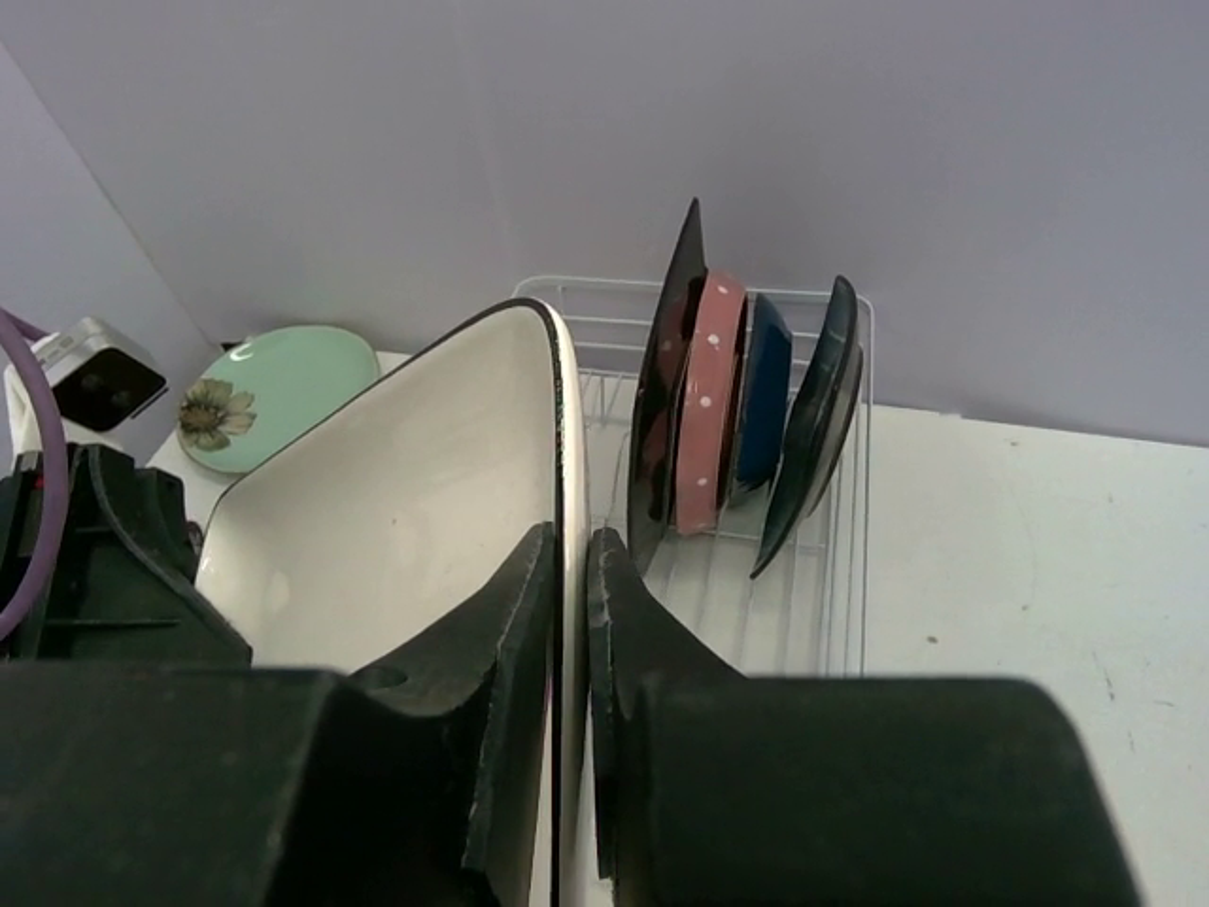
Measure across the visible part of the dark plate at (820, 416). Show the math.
Real size ≈ 16.9 cm
Opposite edges: (773, 558), (857, 307)
Size in pixels = √((857 − 773)² + (558 − 307)²) = 265 px
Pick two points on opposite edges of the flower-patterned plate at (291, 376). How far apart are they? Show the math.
Real size ≈ 19.3 cm
Opposite edges: (185, 450), (350, 333)
Size in pixels = √((350 − 185)² + (450 − 333)²) = 202 px
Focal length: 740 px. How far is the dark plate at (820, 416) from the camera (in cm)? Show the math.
Distance = focal length × real size / size in pixels = 740 × 16.9 / 265 = 47.2 cm
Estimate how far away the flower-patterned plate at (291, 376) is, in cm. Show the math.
Distance = focal length × real size / size in pixels = 740 × 19.3 / 202 = 70.7 cm
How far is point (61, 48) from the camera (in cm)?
57.6
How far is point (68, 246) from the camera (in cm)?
65.4
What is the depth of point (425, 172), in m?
0.60
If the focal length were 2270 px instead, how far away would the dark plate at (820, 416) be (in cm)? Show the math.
Distance = focal length × real size / size in pixels = 2270 × 16.9 / 265 = 144.8 cm
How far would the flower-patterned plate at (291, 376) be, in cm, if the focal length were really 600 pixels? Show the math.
Distance = focal length × real size / size in pixels = 600 × 19.3 / 202 = 57.3 cm
